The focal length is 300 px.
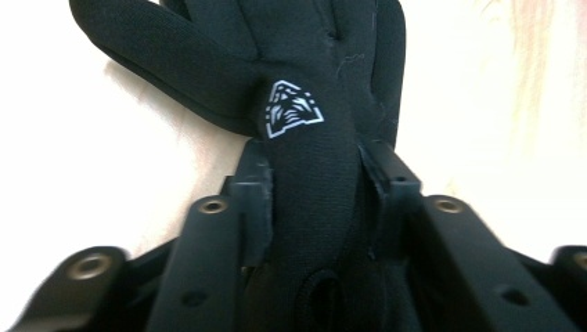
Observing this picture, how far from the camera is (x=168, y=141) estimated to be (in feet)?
0.35

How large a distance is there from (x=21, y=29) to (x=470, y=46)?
197mm

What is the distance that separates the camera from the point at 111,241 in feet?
0.31

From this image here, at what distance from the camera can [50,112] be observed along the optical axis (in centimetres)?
10.0

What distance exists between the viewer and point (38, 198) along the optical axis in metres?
0.09

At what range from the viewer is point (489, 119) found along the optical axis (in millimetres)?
145

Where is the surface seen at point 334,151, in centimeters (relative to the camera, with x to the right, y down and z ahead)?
(1.2, -0.4, 8.6)

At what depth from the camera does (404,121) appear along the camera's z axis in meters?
0.13

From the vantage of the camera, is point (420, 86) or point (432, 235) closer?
point (432, 235)

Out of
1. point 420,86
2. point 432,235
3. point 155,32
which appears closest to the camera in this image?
point 432,235

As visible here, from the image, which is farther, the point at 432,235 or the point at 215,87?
the point at 215,87

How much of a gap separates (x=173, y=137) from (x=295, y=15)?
0.204ft

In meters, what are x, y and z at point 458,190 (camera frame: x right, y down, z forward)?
(0.072, 0.011, 0.129)

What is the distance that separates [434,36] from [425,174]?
77 mm

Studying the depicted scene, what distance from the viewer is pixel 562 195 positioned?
0.14 meters

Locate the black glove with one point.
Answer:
(305, 90)

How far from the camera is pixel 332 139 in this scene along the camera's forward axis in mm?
87
